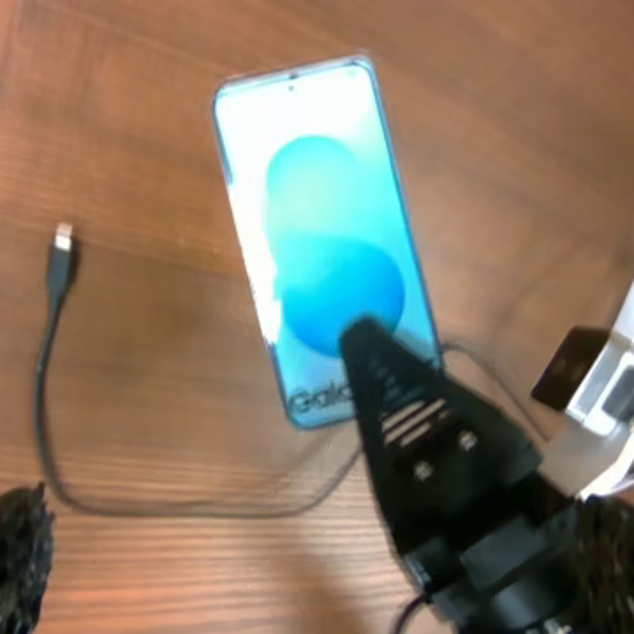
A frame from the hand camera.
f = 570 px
* **gripper-frame offset to the phone at <312, 178>:** 1 centimetre to the left / 2 centimetres up / 16 centimetres forward
